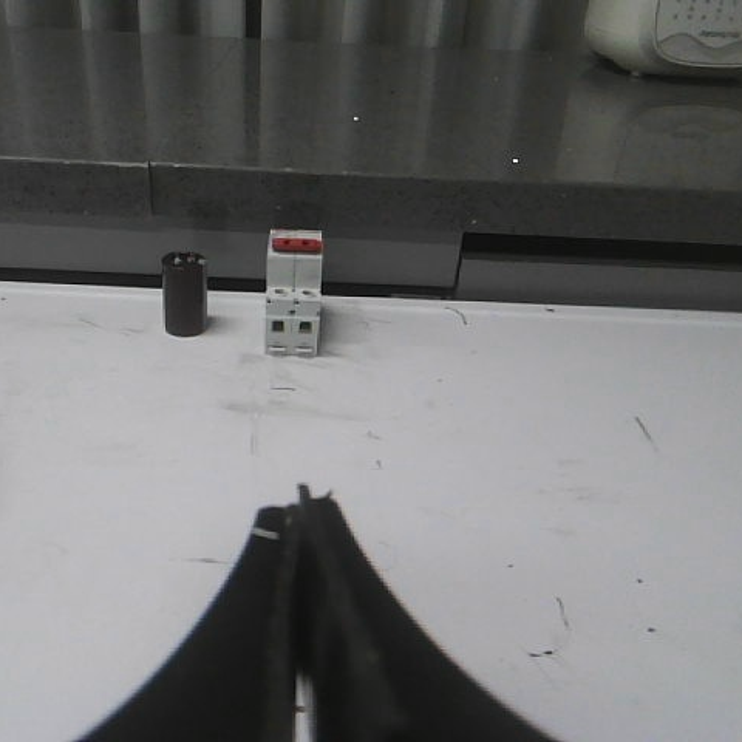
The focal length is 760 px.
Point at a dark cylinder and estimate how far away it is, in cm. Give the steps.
Pixel: (184, 269)
Edge pixels: (184, 252), (184, 336)
Apparent size = 336 - 252 = 84 px
Actual size: about 5.7 cm
Distance = focal length * actual size / apparent size = 760 * 5.7 / 84 = 51.6 cm
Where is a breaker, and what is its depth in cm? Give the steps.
Pixel: (294, 277)
Edge pixels: (291, 354), (295, 230)
Apparent size = sqrt((295 - 291)^2 + (354 - 230)^2) = 124 px
Actual size: about 8.1 cm
Distance = focal length * actual size / apparent size = 760 * 8.1 / 124 = 49.6 cm
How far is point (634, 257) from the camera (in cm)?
58.1
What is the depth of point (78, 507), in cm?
37.0
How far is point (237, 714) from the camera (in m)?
0.06
